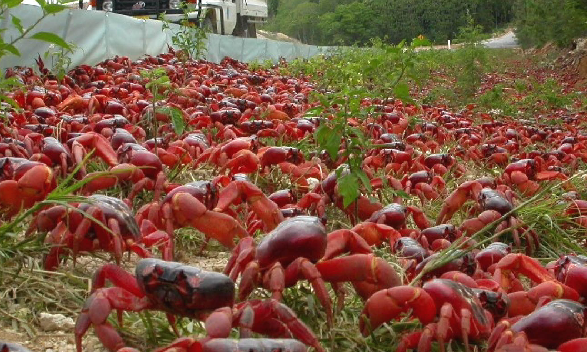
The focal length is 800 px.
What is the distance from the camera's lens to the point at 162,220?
380 cm

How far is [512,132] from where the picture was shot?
10603 millimetres

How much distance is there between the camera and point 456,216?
226 inches

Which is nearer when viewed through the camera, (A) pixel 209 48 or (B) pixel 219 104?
(B) pixel 219 104

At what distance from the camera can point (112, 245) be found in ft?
10.7

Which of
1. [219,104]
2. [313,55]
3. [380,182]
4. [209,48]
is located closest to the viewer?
[380,182]

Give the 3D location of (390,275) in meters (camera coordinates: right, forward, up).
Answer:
(0.35, 2.86, -0.36)

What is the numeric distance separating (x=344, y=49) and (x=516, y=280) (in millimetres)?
22042

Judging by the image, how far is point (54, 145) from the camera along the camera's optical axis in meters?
5.01

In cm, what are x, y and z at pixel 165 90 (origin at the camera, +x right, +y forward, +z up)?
(-137, 855, 91)

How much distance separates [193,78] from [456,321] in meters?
9.03

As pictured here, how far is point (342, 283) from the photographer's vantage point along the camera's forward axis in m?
3.10

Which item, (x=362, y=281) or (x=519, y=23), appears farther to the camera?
(x=519, y=23)

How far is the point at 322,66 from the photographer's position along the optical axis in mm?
16830

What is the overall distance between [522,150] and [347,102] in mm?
4882

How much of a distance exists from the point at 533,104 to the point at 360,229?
14.8 metres

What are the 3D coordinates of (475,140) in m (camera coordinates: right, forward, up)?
(2.16, 9.43, 0.42)

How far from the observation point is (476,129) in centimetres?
1134

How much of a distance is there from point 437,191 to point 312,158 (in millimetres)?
1021

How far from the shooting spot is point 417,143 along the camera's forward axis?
8.68m

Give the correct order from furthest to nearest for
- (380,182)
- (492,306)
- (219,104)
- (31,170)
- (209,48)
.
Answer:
1. (209,48)
2. (219,104)
3. (380,182)
4. (31,170)
5. (492,306)

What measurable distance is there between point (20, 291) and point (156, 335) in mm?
829
